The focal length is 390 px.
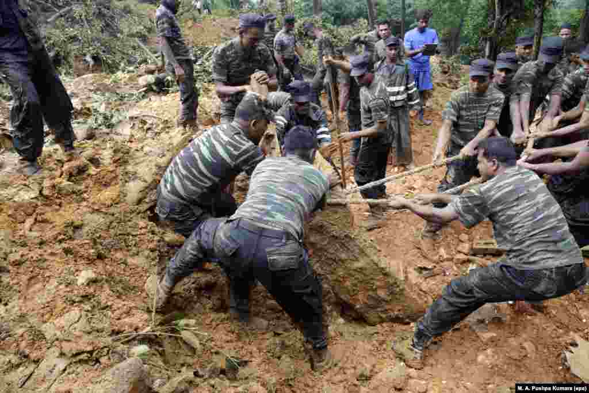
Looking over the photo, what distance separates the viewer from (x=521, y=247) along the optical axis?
2729 mm

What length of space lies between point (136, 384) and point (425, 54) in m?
7.90

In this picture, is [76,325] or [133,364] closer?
[133,364]

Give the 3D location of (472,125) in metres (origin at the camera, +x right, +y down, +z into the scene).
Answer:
(2.04, -0.82, 4.47)

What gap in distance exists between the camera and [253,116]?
319 centimetres

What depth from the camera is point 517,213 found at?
2.71 meters

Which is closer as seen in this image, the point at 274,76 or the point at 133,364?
the point at 133,364

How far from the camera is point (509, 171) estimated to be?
277 centimetres

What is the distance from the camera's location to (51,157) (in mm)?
4082

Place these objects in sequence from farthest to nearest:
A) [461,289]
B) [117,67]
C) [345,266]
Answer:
[117,67] > [345,266] > [461,289]

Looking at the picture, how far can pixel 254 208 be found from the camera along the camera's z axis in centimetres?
266

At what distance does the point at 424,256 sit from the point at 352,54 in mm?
7635

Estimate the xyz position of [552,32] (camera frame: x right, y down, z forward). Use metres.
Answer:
(9.60, -6.10, 14.50)

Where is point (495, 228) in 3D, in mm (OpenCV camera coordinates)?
(1498, 236, 2904)

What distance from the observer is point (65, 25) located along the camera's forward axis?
10664 mm

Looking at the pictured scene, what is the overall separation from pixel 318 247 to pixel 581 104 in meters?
3.68

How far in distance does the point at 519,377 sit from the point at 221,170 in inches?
111

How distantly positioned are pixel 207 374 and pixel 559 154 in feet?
12.6

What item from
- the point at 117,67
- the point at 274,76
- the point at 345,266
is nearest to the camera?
the point at 345,266

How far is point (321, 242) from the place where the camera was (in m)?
3.66

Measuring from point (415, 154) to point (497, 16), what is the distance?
289 cm

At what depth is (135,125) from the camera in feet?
18.2
